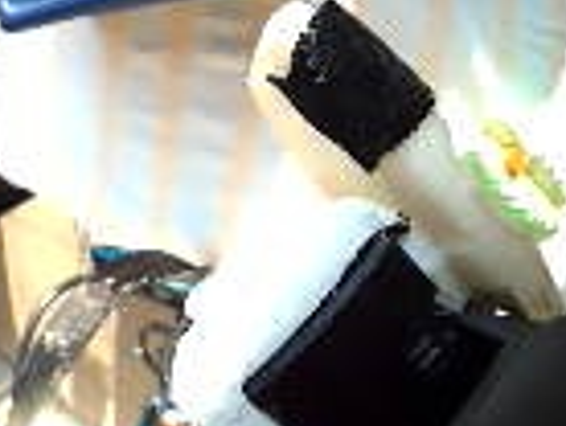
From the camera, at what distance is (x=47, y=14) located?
123mm

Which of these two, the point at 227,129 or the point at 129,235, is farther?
the point at 129,235

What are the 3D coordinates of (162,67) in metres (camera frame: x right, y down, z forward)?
(-0.093, -0.120, 0.226)

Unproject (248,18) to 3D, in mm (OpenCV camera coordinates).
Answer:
(-16, -143, 209)

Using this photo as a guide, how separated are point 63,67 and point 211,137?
16.8 cm

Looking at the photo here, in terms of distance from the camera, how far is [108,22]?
20.8 cm

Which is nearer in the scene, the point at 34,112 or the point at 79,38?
the point at 79,38

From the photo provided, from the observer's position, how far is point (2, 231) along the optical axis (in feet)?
4.59

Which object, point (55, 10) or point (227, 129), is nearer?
point (55, 10)

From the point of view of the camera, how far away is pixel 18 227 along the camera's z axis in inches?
53.60

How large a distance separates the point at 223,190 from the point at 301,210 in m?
0.07

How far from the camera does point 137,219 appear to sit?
0.955ft

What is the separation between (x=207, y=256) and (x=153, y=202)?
73 mm

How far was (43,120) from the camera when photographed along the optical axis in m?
0.25

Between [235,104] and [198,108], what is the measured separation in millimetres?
31

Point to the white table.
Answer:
(203, 92)

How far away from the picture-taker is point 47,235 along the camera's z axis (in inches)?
52.99

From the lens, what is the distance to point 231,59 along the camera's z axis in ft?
0.73
